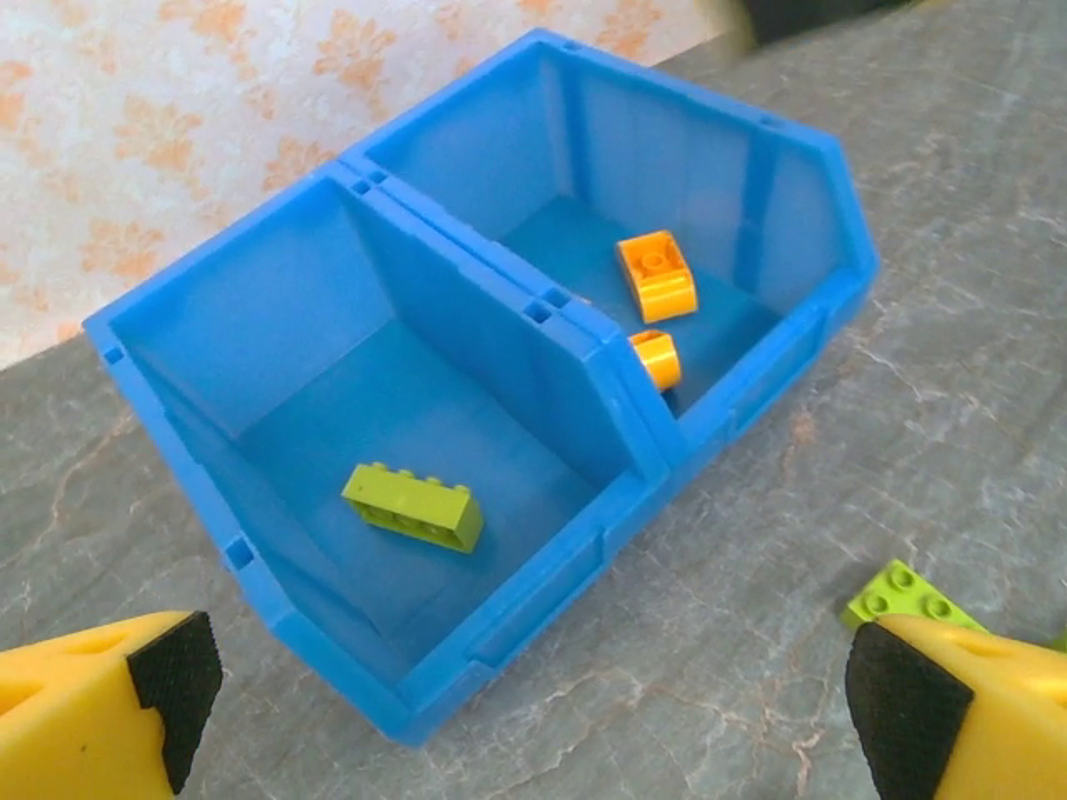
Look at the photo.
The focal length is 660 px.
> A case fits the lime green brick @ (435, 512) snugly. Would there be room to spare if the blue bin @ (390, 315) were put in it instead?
no
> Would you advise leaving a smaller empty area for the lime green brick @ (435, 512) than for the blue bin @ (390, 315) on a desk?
yes
